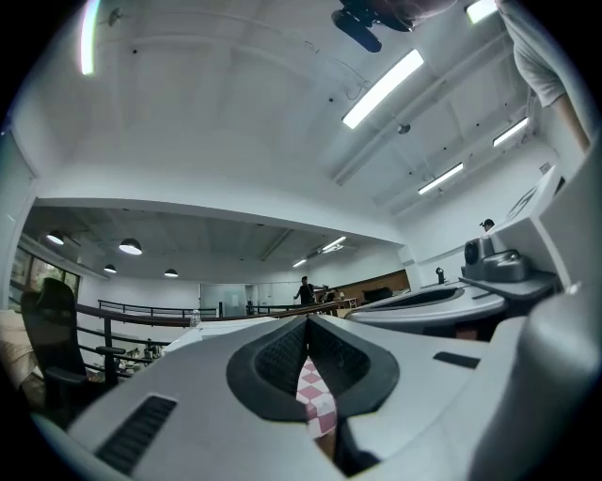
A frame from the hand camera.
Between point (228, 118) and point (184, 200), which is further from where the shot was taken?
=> Point (228, 118)
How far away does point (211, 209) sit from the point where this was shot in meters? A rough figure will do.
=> Approximately 1.4 m
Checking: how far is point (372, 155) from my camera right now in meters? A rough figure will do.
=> Approximately 2.3 m
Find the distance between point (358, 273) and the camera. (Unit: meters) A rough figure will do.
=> Approximately 5.3 m
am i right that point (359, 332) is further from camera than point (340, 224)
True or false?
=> False
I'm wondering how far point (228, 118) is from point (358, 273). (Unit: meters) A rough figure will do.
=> Approximately 5.9 m
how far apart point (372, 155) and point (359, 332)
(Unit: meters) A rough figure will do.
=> Approximately 3.1 m
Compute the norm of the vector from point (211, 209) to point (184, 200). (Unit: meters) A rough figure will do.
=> Approximately 0.3 m
